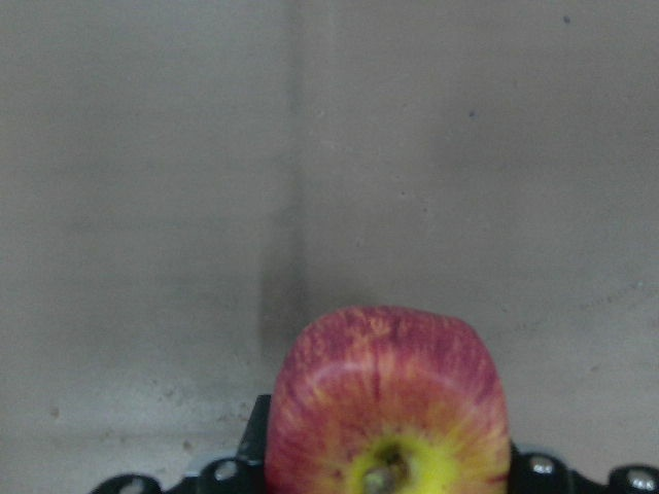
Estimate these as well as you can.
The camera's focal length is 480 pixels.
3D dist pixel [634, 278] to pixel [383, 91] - 11cm
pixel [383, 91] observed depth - 17cm
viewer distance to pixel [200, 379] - 17cm
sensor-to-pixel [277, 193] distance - 16cm
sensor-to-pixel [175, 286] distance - 16cm
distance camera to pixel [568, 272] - 17cm
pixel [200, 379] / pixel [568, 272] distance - 13cm
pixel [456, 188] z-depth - 17cm
